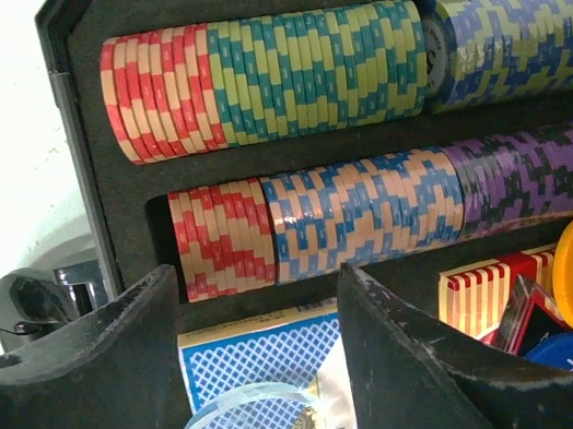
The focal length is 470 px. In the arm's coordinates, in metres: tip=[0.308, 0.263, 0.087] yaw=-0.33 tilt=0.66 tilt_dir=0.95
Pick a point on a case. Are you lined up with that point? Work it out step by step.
Case: at (105, 3)
Spot straight below the gripper: (253, 267)
Offset right in the picture ≈ -0.041 m
Offset up in the picture ≈ 0.081 m
Picture right, in the arm's axes = (cos(yaw), sin(yaw)) = (cos(-0.33), sin(-0.33)) = (0.946, -0.324)
Picture up, in the arm's axes = (-sin(yaw), cos(yaw)) = (0.324, 0.946)
Move = offset right × picture right + offset up × picture up = -0.041 × (0.946, -0.324) + 0.081 × (0.324, 0.946) = (-0.013, 0.090) m
Target = tip + move = (0.308, 0.263) + (-0.013, 0.090) = (0.295, 0.353) m
Distance to move = √((-0.013)² + 0.090²) = 0.091 m
Lined up (within 0.02 m)? 0.091 ≥ 0.02, so no
